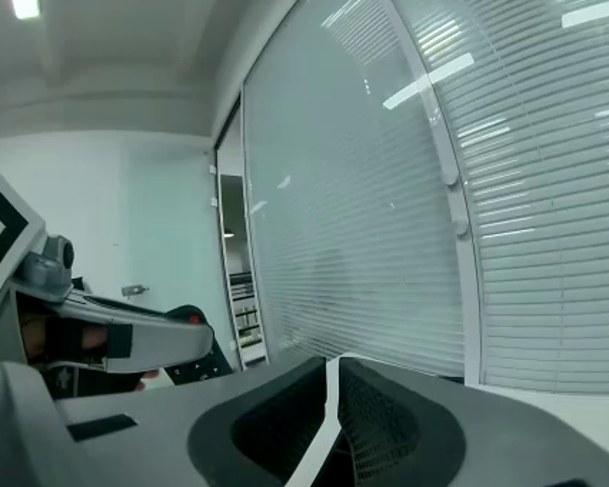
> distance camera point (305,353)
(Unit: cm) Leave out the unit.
90.7
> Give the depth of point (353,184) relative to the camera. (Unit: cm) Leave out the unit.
61.5
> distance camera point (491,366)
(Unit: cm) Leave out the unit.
30.6
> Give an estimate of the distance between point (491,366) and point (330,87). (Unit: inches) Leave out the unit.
36.3
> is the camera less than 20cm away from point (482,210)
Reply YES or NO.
NO
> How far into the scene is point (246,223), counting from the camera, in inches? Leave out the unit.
52.9
